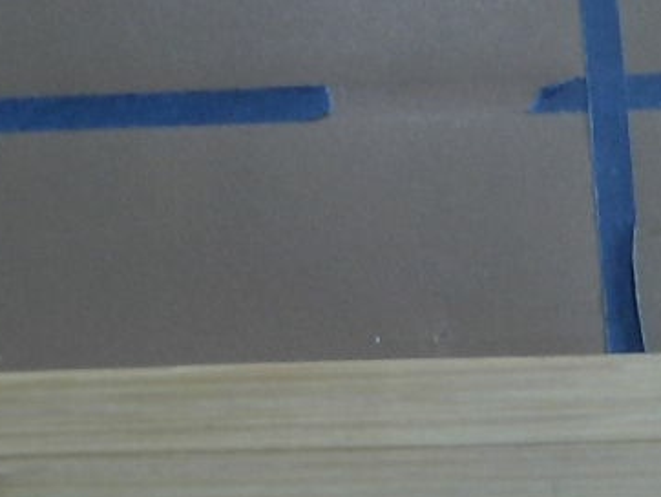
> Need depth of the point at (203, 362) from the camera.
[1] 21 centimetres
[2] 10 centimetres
[1] 21 centimetres
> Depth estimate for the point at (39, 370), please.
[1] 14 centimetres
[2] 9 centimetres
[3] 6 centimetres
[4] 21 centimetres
[4] 21 centimetres
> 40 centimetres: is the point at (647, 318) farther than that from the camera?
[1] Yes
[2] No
[2] No
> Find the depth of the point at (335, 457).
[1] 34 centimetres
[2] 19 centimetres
[2] 19 centimetres
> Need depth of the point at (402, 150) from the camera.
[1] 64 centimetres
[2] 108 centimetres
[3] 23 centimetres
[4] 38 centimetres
[3] 23 centimetres
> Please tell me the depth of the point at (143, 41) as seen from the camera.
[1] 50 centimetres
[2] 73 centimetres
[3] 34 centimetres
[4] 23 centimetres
[4] 23 centimetres
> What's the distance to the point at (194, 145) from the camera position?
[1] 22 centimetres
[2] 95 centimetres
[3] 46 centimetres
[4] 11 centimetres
[1] 22 centimetres
